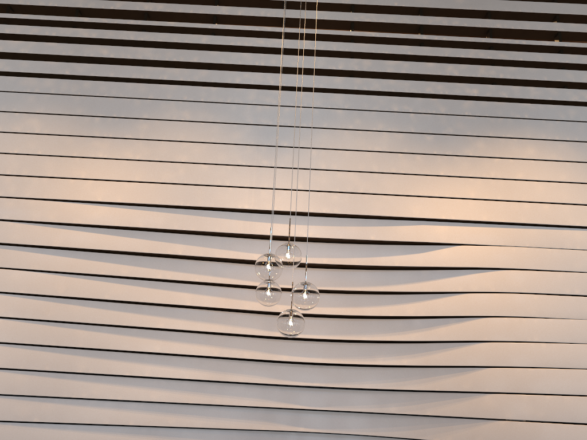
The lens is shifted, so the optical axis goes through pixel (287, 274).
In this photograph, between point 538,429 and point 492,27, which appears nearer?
point 538,429

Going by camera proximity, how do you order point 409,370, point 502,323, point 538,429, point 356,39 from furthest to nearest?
1. point 356,39
2. point 409,370
3. point 502,323
4. point 538,429

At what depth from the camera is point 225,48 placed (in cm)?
424

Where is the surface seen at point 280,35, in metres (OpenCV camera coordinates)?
(-0.06, -2.04, 4.31)

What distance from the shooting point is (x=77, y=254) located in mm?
3798

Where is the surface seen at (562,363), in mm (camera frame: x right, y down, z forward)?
(1894, 614, 3488)

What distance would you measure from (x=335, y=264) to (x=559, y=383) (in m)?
1.74

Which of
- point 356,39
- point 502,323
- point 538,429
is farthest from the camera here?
point 356,39

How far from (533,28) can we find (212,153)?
296cm

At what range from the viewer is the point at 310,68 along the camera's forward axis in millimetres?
4148

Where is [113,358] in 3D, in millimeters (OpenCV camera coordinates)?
(-1303, 632, 3788)

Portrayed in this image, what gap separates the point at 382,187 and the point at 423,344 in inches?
48.7

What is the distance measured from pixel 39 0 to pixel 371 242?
3.51 meters

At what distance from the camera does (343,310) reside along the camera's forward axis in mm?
3929

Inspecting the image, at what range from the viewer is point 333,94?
13.4ft

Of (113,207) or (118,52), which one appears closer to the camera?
(113,207)

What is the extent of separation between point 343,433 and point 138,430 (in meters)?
1.61

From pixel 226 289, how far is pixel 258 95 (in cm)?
158

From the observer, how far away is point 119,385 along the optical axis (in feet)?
12.4

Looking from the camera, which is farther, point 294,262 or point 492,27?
point 492,27

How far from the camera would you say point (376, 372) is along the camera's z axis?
3998 millimetres

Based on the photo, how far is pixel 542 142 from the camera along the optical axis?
400 centimetres

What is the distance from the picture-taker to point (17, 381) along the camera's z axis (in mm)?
3614
